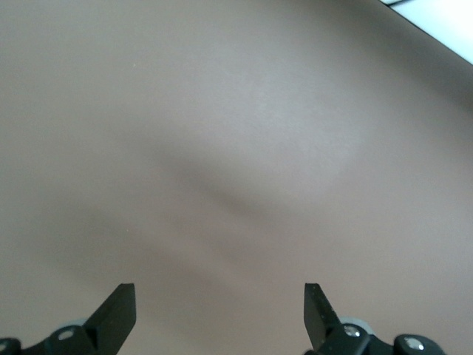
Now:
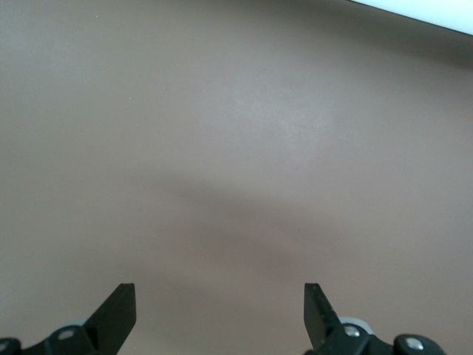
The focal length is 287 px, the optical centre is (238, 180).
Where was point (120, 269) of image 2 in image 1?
[77, 258]
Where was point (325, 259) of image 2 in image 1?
hidden
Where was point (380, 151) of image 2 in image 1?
[397, 200]
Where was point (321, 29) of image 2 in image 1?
[375, 50]
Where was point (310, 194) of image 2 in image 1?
[311, 228]
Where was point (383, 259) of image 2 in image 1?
[367, 311]
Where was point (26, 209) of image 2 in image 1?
out of view
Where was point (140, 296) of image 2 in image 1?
[95, 292]
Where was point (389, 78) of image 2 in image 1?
[431, 125]
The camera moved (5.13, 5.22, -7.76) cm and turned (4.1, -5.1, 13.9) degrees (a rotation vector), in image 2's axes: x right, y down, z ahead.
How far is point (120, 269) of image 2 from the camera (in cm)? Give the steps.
Match in image 1: (77, 258)
Lens distortion: small
With the camera's turn undone = (77, 258) rotated by (-4.1, 5.1, -13.9) degrees = (130, 310)
Disparity in y = 310 - 269 = 41 px
Pixels from centre = 310 - 180 = 130 px
Depth = (focal length · move down - pixels from centre · move ahead) / disparity = (287 · 5.22 - 130 · (-7.76)) / 41 = (1498.14 - (-1008.8)) / 41 = 2506.94 / 41 = 61.1 cm
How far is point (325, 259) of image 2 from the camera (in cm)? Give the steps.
Match in image 1: hidden, so can't triangulate
Depth by eye ≈ 56.7 cm
